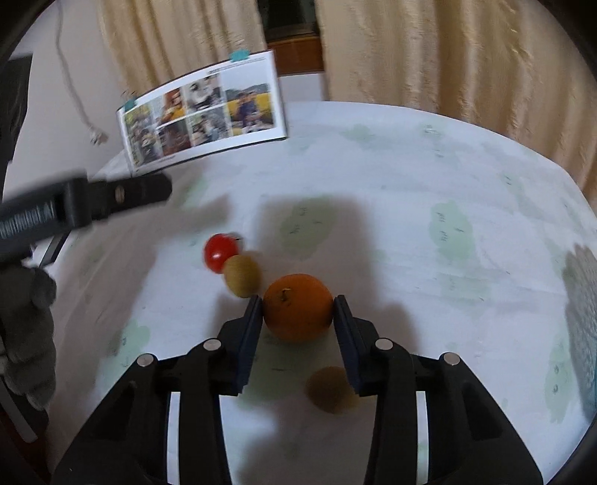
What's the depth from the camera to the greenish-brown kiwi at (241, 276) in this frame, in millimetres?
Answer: 137 millimetres, roughly.
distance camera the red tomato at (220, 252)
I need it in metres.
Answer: Depth: 0.153 metres.
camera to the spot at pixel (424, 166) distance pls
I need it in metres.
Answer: The depth is 0.220 metres.
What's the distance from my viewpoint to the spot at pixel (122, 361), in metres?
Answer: Somewhere near 0.120 metres.
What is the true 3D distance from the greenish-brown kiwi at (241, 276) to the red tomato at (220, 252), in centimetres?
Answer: approx 2.8 centimetres
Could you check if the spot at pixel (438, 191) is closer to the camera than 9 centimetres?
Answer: Nope
